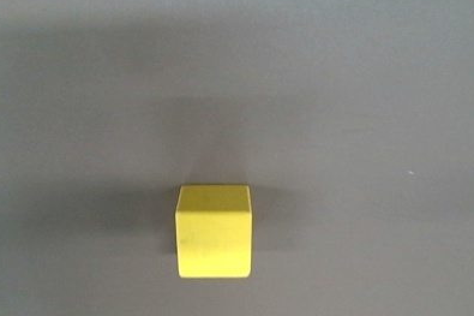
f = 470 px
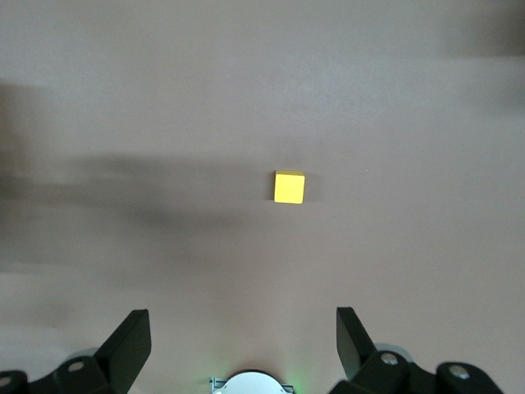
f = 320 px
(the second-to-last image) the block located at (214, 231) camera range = 29.7 cm
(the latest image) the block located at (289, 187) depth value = 54.6 cm
